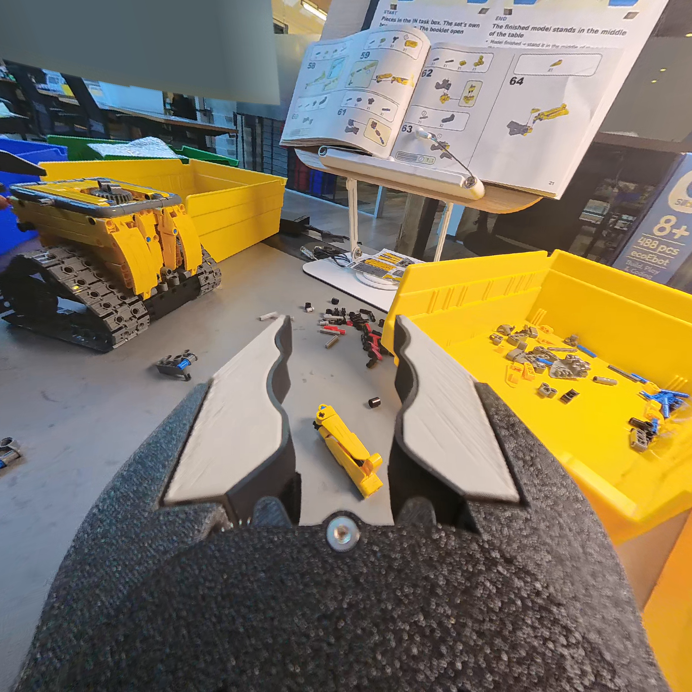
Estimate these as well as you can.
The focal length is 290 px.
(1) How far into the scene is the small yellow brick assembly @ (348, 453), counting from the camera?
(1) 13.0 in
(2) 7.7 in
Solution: 2
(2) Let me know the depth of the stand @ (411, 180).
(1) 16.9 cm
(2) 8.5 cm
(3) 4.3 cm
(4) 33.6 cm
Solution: 4
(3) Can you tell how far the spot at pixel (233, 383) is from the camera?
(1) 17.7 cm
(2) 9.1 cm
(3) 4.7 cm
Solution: 2
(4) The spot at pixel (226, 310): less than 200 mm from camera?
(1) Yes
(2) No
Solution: 2
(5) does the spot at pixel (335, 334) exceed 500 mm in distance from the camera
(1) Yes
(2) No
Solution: 2
